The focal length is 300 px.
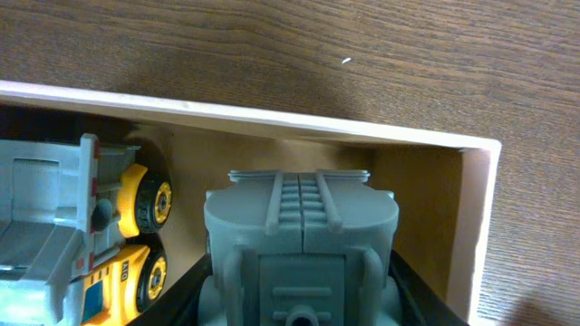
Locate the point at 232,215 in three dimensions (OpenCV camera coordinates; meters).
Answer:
(-0.014, 0.013, 0.074)

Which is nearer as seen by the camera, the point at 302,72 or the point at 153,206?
the point at 153,206

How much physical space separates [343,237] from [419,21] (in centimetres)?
16.4

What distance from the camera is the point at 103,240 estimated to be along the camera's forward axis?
0.417 feet

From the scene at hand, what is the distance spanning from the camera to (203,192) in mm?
178

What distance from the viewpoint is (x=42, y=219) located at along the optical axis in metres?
0.113

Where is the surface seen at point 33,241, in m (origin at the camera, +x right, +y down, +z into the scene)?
(-0.094, 0.030, 0.108)

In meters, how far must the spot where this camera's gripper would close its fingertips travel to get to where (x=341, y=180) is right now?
0.034

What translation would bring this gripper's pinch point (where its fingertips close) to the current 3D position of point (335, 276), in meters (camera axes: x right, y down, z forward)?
(0.012, -0.007, -0.025)

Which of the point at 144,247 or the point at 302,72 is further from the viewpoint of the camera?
the point at 302,72

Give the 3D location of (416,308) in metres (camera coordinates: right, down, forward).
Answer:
(0.027, 0.031, 0.062)

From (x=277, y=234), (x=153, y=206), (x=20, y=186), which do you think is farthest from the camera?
(x=153, y=206)

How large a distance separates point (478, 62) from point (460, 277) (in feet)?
0.484

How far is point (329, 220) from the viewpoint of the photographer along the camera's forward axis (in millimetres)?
70

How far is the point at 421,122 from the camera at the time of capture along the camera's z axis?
0.179 meters

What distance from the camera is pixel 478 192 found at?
0.272 ft

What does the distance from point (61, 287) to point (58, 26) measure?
155mm

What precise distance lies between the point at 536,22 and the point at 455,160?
154mm

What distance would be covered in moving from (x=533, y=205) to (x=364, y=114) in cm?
12.1

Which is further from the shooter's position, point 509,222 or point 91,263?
point 509,222

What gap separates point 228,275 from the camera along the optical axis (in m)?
0.067

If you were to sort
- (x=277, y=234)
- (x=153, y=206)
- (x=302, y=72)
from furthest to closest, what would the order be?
(x=302, y=72), (x=153, y=206), (x=277, y=234)

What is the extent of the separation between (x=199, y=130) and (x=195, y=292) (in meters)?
0.122

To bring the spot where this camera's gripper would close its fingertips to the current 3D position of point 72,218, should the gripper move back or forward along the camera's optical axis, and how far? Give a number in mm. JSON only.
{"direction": "forward", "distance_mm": 18}

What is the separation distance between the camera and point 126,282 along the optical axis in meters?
0.144

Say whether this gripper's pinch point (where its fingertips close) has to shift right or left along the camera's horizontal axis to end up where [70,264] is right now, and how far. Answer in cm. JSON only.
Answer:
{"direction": "left", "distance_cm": 8.1}

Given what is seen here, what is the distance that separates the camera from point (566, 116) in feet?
0.592
